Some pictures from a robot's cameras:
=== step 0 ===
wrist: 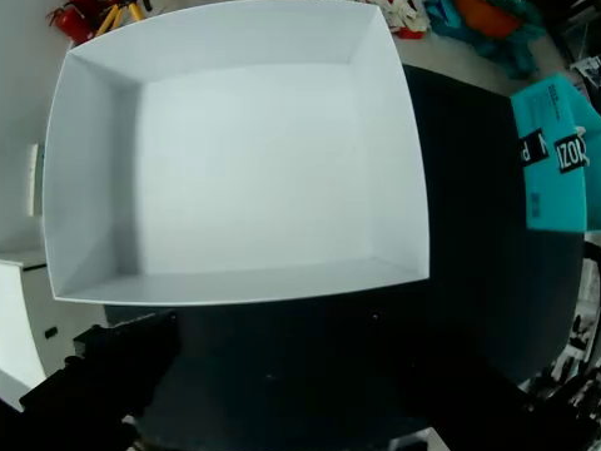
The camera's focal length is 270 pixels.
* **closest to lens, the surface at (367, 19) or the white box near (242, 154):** surface at (367, 19)
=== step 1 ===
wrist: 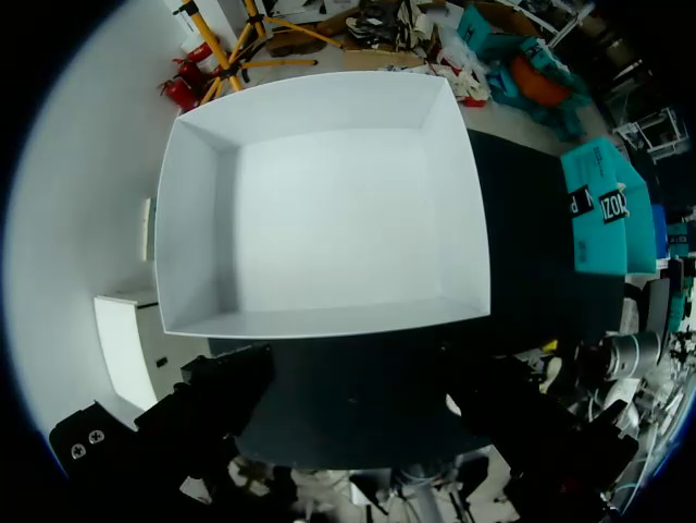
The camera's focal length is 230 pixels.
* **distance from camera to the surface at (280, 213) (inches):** 13.3
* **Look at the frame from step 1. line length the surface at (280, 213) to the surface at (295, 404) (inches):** 12.7
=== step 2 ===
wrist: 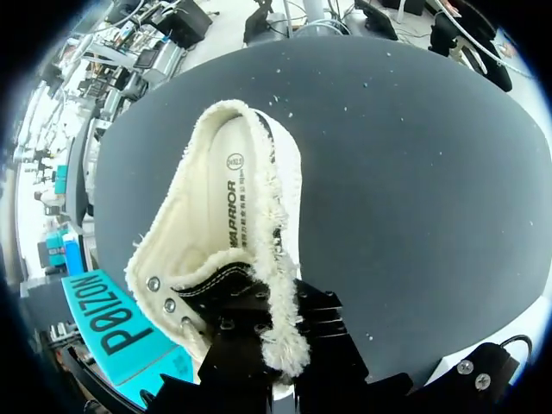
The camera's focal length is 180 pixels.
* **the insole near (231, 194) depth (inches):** 4.5
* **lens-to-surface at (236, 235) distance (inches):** 4.5
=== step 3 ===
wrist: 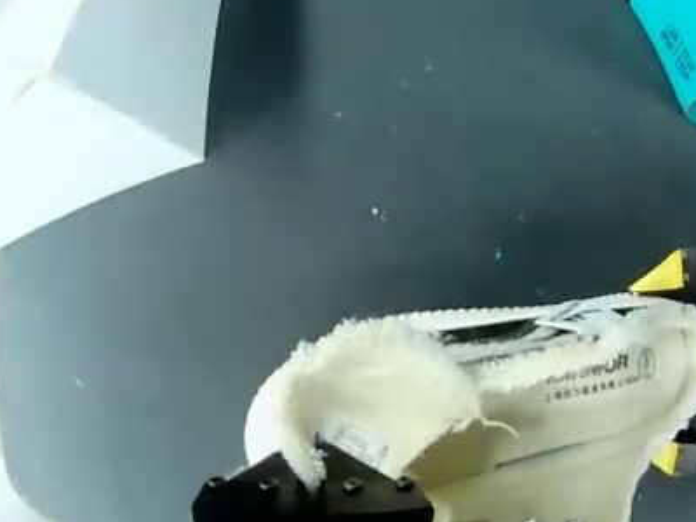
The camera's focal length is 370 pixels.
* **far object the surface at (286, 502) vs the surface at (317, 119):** surface at (317, 119)
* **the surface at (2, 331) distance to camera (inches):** 12.1
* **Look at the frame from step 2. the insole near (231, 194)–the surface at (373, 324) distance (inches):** 6.6
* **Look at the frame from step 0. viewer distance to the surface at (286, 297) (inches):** 8.4
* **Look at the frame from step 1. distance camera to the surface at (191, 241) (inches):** 10.7
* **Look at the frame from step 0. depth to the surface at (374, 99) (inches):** 11.2
